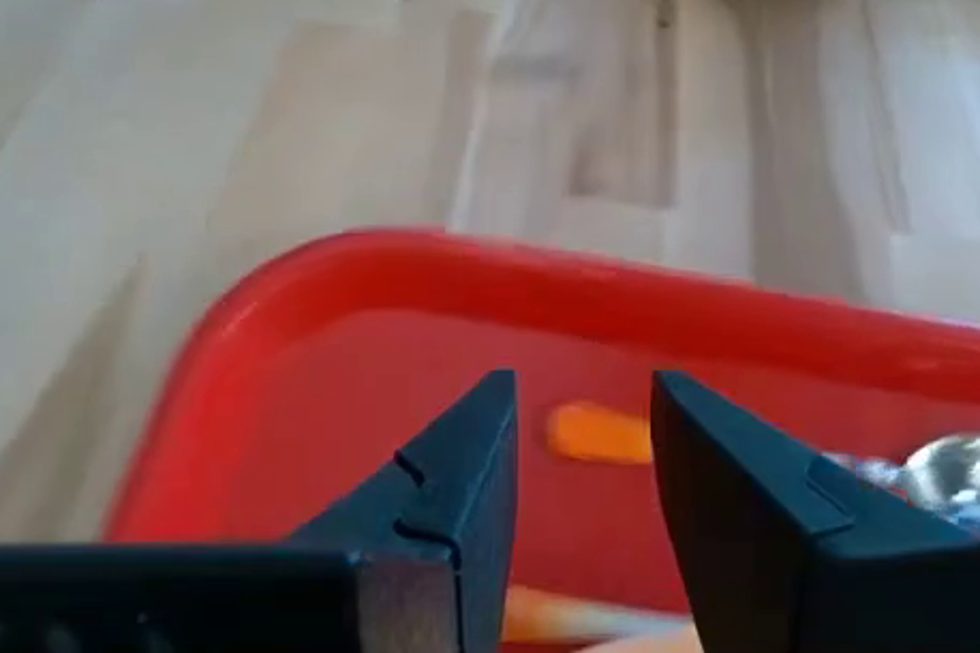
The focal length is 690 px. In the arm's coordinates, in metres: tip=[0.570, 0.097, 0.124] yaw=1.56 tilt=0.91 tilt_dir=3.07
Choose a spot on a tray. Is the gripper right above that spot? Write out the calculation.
Tray: pixel (345, 343)
Spot straight below the gripper: (526, 544)
Error right in the picture: about -0.063 m
Error up in the picture: about 0.064 m
Picture right, in the arm's axes = (cos(yaw), sin(yaw)) = (cos(1.56), sin(1.56)) = (0.011, 1.000)
Picture up, in the arm's axes = (-sin(yaw), cos(yaw)) = (-1.000, 0.011)
Move = error right * picture right + error up * picture up = -0.063 * (0.011, 1.000) + 0.064 * (-1.000, 0.011) = (-0.065, -0.062) m
Goal = tip + move = (0.570, 0.097) + (-0.065, -0.062) = (0.505, 0.035) m
Distance to move = sqrt((-0.065)^2 + (-0.062)^2) = 0.090 m
Lined up (within 0.02 m)? 0.090 >= 0.02, so no
